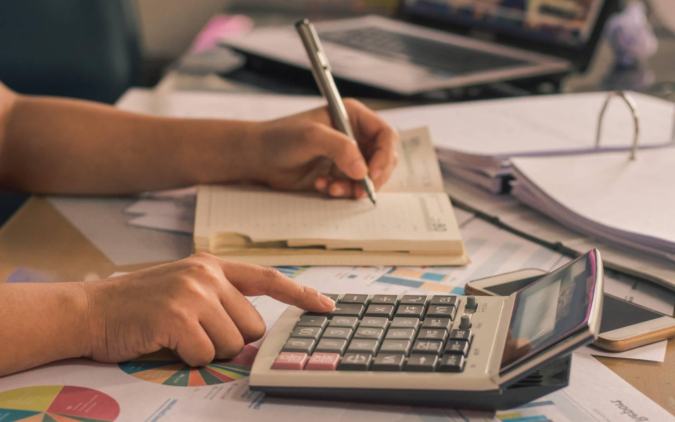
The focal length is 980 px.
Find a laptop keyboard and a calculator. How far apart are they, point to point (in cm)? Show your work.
Laptop keyboard: pixel (420, 51), depth ≈ 95.4 cm
Calculator: pixel (436, 344), depth ≈ 46.7 cm
Difference across the image ≈ 22.1 cm
Depth difference = 95.4 - 46.7 = 48.7 cm
Straight-line distance = sqrt(difference across the image^2 + depth difference^2) = sqrt(22.1^2 + 48.7^2) = 53.5 cm
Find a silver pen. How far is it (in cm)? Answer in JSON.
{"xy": [329, 88], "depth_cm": 64.8}
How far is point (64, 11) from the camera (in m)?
0.93
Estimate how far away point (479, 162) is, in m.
0.67
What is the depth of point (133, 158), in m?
0.65
